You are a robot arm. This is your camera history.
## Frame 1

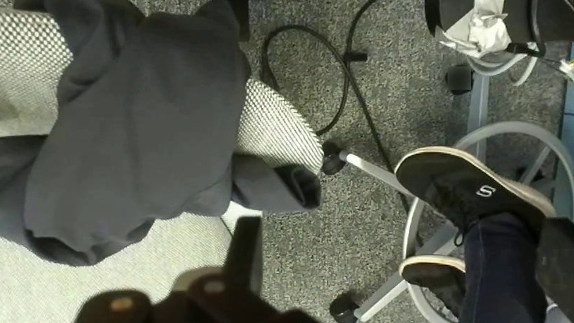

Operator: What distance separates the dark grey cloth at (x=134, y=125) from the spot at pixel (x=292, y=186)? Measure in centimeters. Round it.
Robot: 11cm
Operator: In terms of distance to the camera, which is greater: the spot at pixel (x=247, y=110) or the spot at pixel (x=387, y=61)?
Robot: the spot at pixel (x=387, y=61)
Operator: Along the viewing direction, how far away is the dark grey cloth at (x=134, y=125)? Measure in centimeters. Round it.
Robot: 28cm
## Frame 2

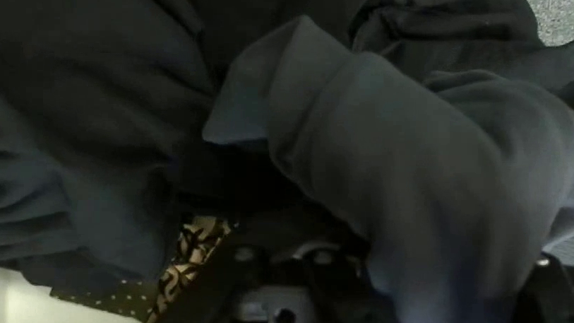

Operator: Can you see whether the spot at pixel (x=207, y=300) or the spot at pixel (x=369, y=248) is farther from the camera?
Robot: the spot at pixel (x=369, y=248)
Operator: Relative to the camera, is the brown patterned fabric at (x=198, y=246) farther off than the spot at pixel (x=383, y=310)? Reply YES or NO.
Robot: YES
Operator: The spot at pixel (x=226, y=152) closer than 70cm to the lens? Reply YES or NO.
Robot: YES
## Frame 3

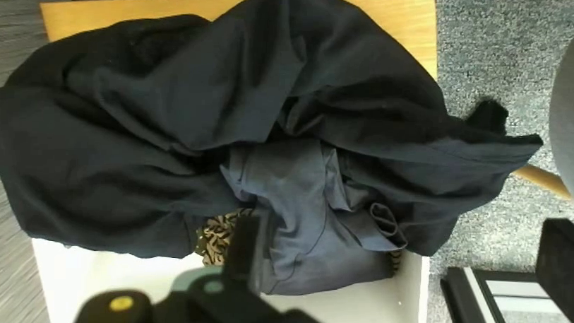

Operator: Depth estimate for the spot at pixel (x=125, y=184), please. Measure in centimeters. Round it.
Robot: 44cm
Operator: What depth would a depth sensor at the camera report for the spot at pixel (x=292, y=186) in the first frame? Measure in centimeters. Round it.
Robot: 34cm
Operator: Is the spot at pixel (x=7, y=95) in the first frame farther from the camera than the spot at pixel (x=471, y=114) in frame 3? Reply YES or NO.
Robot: NO
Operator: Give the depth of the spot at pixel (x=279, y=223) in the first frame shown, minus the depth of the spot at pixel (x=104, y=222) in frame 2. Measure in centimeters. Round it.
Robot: 106cm
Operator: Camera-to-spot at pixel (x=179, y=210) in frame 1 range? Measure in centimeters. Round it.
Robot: 33cm
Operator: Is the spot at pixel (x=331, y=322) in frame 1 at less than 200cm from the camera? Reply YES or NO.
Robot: YES
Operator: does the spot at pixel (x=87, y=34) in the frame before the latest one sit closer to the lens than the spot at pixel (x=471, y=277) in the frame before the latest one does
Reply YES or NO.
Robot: NO
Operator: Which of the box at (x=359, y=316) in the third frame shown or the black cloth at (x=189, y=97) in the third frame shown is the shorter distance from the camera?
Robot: the black cloth
